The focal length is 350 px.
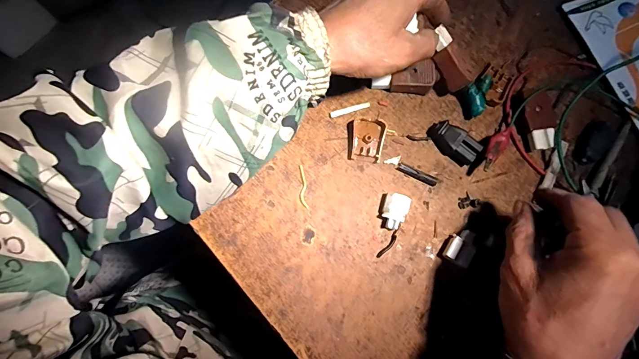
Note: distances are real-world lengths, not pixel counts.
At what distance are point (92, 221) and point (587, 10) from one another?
1.664ft

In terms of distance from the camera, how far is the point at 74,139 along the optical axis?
234 mm

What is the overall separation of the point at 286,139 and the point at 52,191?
15.6 centimetres

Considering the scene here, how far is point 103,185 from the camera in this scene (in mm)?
231

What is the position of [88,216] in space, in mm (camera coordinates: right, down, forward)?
(-159, 26, 238)

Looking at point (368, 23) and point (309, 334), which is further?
point (309, 334)

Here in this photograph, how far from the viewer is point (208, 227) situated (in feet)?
1.028

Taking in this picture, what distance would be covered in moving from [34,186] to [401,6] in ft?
0.905

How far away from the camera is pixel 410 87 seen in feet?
1.085

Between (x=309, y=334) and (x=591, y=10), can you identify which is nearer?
(x=309, y=334)

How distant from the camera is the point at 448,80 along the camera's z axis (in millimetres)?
327

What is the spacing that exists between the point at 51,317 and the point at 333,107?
11.10 inches

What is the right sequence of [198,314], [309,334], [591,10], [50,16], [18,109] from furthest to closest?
[50,16], [198,314], [591,10], [309,334], [18,109]

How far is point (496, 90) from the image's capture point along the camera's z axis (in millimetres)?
347

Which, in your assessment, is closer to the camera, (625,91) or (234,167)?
(234,167)

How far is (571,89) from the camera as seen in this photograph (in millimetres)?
352

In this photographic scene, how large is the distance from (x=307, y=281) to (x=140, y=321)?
0.297 metres

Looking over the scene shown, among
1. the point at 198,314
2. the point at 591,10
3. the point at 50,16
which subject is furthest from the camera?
the point at 50,16

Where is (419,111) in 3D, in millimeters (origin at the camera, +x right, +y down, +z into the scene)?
(99, -68, 343)

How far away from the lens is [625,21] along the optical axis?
1.214ft

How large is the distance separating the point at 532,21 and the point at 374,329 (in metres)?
0.353

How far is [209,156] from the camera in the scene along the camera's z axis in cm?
26.7

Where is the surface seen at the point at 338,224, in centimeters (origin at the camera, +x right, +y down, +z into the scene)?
(1.7, 4.1, 31.9)
